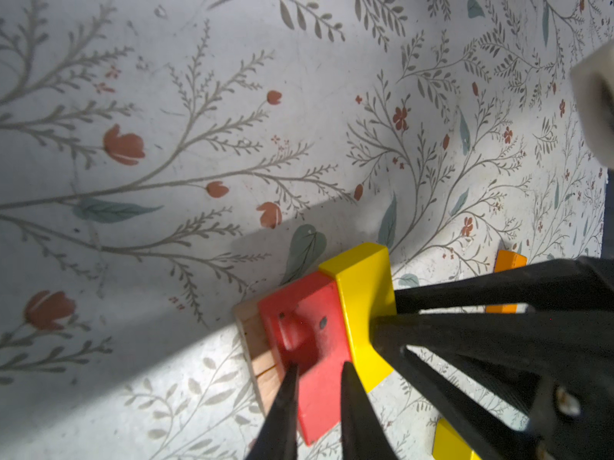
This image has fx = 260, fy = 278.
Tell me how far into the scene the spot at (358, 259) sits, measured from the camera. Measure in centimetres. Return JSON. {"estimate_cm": 11.3}
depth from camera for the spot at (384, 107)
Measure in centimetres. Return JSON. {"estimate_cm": 14.4}
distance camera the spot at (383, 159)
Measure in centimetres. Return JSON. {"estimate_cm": 14.8}
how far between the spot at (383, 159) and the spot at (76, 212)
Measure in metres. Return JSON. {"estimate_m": 0.137}
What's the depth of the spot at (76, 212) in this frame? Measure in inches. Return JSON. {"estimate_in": 3.4}
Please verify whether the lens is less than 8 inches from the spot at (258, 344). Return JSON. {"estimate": true}
